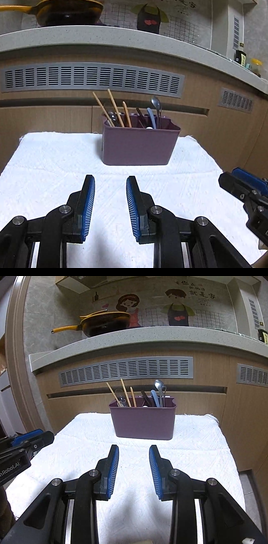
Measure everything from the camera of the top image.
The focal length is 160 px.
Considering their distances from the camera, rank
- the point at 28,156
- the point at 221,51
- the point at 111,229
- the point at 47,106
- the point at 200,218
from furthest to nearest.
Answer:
1. the point at 221,51
2. the point at 47,106
3. the point at 28,156
4. the point at 111,229
5. the point at 200,218

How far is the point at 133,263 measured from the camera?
0.559 feet

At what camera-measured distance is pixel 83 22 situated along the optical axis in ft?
1.67

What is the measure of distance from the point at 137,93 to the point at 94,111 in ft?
0.47

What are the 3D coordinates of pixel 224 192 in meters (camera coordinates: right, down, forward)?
(0.243, 0.145, 0.336)

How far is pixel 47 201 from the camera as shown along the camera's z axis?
237mm

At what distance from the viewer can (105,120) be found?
347 mm

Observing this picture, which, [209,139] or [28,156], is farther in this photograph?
[209,139]

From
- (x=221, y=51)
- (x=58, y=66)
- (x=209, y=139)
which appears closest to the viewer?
(x=58, y=66)

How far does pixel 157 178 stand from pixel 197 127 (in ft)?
1.10

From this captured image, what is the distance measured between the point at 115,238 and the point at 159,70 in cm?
45.1

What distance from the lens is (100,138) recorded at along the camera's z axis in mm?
475

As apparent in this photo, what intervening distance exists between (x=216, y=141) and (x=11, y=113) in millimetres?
835

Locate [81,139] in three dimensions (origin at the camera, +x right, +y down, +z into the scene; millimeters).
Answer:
(-159, 17, 448)

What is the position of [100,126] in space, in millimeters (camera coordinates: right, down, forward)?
(-107, -26, 490)

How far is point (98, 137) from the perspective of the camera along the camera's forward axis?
1.561 ft

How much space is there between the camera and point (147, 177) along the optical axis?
35.2 cm

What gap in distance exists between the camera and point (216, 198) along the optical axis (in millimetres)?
314

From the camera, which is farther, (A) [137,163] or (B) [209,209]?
(A) [137,163]

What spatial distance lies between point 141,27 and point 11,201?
3.582 ft

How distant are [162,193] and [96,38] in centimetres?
40.8

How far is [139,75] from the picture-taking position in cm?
44.4

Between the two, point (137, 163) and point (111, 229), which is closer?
point (111, 229)
